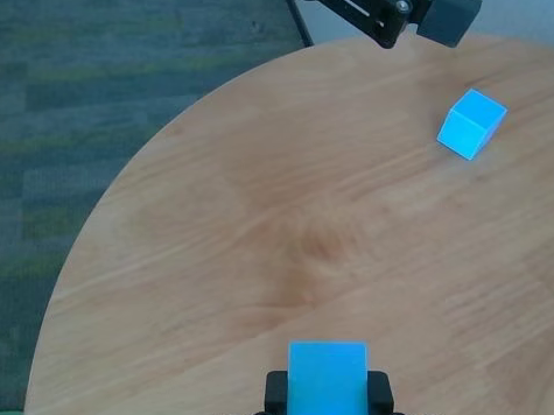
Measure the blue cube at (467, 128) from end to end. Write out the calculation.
Real size ≈ 4.2 cm
Edge pixels: (453, 149), (488, 97)
Size in pixels = √((488 - 453)² + (149 - 97)²) = 63 px
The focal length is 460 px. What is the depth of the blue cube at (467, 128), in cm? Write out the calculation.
Depth = focal length × real size / size in pixels = 460 × 4.2 / 63 = 30.7 cm
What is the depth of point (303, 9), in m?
1.584
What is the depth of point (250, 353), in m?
0.251
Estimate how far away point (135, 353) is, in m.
0.245
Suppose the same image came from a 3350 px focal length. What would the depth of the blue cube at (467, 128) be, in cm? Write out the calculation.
Depth = focal length × real size / size in pixels = 3350 × 4.2 / 63 = 223.3 cm
